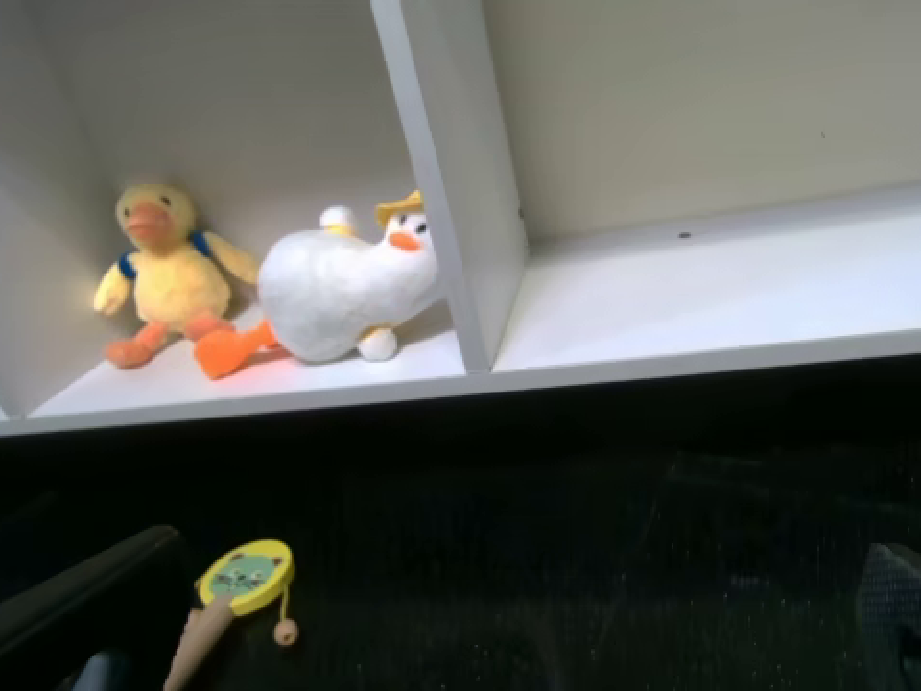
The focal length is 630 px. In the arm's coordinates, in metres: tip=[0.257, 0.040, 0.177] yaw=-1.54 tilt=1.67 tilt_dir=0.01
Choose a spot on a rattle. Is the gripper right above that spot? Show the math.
Rattle: pixel (238, 584)
Spot straight below the gripper: below the picture
Offset right in the picture ~ -0.182 m
Offset up in the picture ~ 0.145 m
Picture right, in the arm's axes = (cos(yaw), sin(yaw)) = (cos(-1.54), sin(-1.54)) = (0.031, -1.000)
Picture up, in the arm's axes = (-sin(yaw), cos(yaw)) = (1.000, 0.031)
Move = offset right * picture right + offset up * picture up = -0.182 * (0.031, -1.000) + 0.145 * (1.000, 0.031) = (0.139, 0.186) m
Goal = tip + move = (0.257, 0.040) + (0.139, 0.186) = (0.396, 0.226) m
Length of the move = sqrt(0.139**2 + 0.186**2) = 0.232 m
Lined up (within 0.02 m)? 0.232 >= 0.02, so no
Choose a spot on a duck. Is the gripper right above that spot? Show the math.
Duck: pixel (164, 271)
Spot straight below the gripper: below the picture
Offset right in the picture ~ -0.257 m
Offset up in the picture ~ 0.308 m
Picture right, in the arm's axes = (cos(yaw), sin(yaw)) = (cos(-1.54), sin(-1.54)) = (0.031, -1.000)
Picture up, in the arm's axes = (-sin(yaw), cos(yaw)) = (1.000, 0.031)
Move = offset right * picture right + offset up * picture up = -0.257 * (0.031, -1.000) + 0.308 * (1.000, 0.031) = (0.300, 0.267) m
Goal = tip + move = (0.257, 0.040) + (0.300, 0.267) = (0.557, 0.307) m
Length of the move = sqrt(0.300**2 + 0.267**2) = 0.402 m
Lined up (within 0.02 m)? 0.402 >= 0.02, so no
